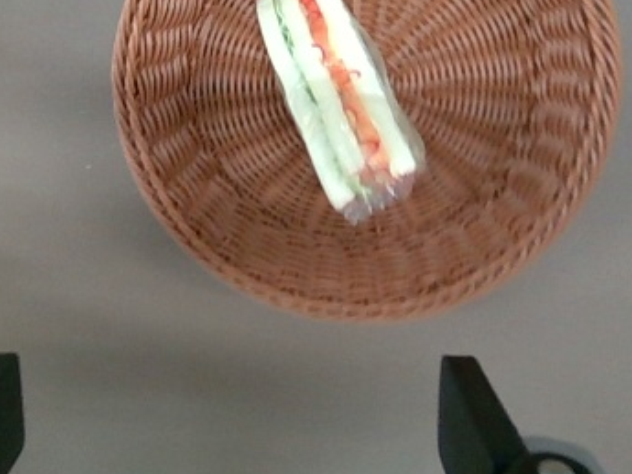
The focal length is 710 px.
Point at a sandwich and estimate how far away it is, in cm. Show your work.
Location: (332, 94)
Edge pixels: (292, 111), (384, 65)
Apparent size = sqrt((384 - 292)^2 + (111 - 65)^2) = 103 px
Physical size: about 5.4 cm
Distance from the camera = focal length * physical size / apparent size = 710 * 5.4 / 103 = 37.2 cm
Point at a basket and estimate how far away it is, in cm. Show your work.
Location: (513, 183)
Edge pixels: (112, 72), (620, 72)
Apparent size = 620 - 112 = 508 px
Physical size: about 29.1 cm
Distance from the camera = focal length * physical size / apparent size = 710 * 29.1 / 508 = 40.7 cm
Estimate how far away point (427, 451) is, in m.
0.53
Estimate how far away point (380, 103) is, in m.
0.36
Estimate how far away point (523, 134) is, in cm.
45.4
